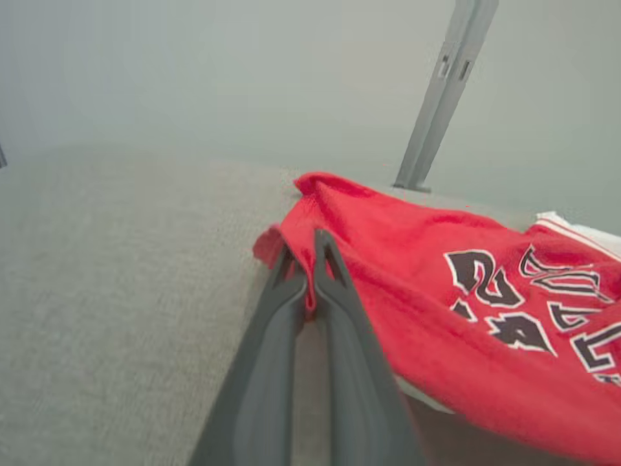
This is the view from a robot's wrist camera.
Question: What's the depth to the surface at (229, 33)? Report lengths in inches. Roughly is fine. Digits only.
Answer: 21

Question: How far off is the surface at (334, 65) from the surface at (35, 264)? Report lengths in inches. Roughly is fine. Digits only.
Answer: 21

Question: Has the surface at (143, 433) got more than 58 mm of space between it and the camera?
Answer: Yes.

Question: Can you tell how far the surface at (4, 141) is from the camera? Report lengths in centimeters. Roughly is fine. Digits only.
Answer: 64

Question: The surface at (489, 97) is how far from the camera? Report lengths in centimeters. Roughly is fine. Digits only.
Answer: 56

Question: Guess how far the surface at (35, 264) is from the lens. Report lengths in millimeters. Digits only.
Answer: 198

